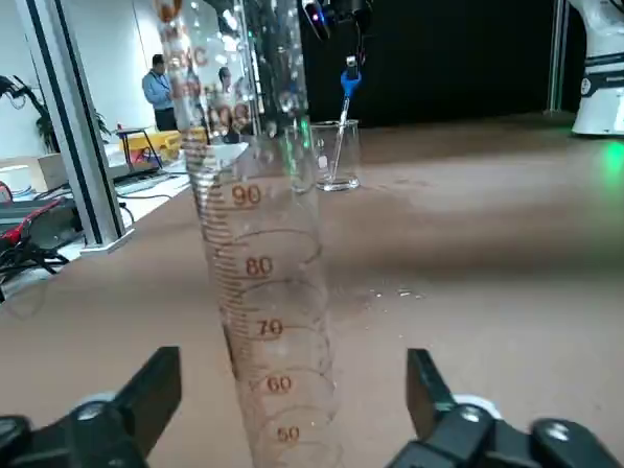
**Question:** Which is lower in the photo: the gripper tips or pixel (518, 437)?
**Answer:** pixel (518, 437)

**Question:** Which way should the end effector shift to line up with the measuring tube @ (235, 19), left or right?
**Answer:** left

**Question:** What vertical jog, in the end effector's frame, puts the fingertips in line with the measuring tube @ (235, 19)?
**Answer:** 10.7 centimetres up

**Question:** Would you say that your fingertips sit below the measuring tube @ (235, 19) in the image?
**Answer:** yes

